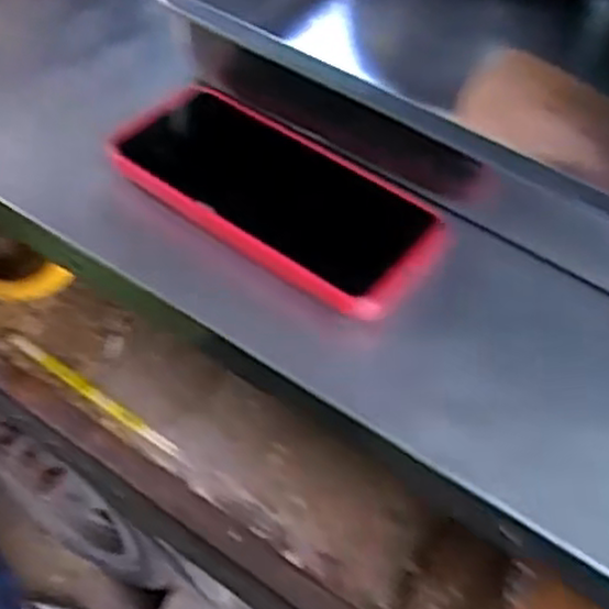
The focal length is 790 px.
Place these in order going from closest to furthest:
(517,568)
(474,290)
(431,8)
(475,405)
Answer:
(475,405)
(474,290)
(431,8)
(517,568)

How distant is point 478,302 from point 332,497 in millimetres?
308

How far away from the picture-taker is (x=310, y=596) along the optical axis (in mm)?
581

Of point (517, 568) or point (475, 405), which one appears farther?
point (517, 568)

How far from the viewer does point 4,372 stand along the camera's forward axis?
2.183ft

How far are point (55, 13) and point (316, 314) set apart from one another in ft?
0.910

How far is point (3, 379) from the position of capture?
0.657m

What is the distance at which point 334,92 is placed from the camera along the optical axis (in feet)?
1.173

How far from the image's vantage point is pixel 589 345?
357 millimetres

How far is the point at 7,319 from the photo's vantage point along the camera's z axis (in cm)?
71.9

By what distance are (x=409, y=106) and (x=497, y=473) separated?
0.156 meters

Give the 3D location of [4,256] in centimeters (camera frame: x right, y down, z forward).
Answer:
(-30.1, -4.7, 77.1)

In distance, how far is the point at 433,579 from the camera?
0.605 metres

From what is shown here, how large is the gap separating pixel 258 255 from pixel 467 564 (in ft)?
1.165

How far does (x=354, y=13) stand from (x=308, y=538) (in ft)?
1.257

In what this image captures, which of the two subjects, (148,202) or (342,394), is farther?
(148,202)

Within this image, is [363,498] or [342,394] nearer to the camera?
[342,394]

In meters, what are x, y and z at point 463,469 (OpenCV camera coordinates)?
(0.061, 0.063, 0.319)

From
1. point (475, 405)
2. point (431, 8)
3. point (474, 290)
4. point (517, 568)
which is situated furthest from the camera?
point (517, 568)

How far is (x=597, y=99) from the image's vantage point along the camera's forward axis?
44.4 cm

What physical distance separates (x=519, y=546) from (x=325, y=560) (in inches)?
12.29

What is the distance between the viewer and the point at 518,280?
378mm

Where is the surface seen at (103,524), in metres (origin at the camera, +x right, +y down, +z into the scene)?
(-0.260, 0.283, 1.031)
